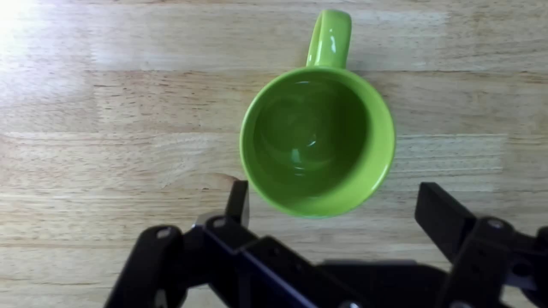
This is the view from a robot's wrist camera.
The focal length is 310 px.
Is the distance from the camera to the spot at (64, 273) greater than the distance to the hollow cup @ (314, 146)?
Yes
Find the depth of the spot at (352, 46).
249 mm
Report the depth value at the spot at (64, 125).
268 mm
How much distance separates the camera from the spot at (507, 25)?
243 mm
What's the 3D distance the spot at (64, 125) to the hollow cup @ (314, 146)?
213 mm
